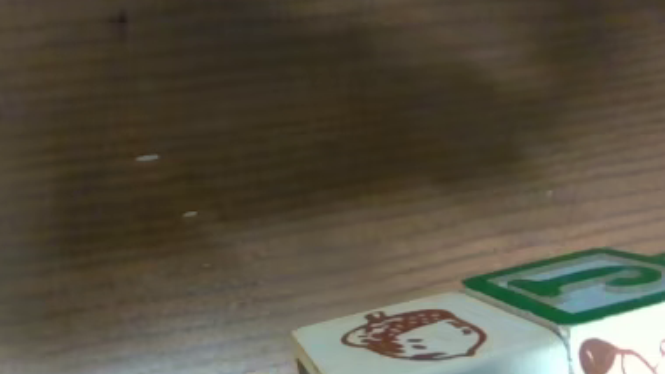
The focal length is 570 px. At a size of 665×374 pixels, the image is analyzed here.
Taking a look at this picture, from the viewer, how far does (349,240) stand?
0.514ft

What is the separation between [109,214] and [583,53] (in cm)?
14.7

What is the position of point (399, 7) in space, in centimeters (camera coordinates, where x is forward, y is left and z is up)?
(16.5, -1.8, 5.0)

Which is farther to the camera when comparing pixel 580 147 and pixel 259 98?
pixel 580 147

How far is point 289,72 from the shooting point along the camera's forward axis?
154 mm

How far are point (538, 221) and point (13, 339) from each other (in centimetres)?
14.8

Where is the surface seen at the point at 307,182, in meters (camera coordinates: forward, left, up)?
(0.154, 0.007, 0.001)

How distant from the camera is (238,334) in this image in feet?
0.479

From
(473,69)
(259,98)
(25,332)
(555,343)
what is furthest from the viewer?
(473,69)

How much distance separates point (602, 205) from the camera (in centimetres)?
18.3

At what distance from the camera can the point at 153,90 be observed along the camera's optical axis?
0.467ft

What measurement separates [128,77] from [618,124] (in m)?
0.146

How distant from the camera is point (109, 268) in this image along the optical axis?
13.7cm

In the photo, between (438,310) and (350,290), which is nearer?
(438,310)

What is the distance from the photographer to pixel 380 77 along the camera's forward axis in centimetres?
16.2

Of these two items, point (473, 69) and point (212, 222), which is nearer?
point (212, 222)

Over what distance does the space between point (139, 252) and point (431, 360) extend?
3.37 inches

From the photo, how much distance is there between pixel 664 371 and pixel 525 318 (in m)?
0.021

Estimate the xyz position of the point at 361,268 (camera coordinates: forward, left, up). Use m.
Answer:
(0.157, -0.008, -0.023)

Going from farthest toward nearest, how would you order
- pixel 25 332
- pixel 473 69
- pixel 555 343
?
pixel 473 69 > pixel 25 332 > pixel 555 343

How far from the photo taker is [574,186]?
0.590 ft

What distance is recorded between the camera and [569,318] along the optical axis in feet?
0.293

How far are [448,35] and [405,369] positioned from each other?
0.376 ft
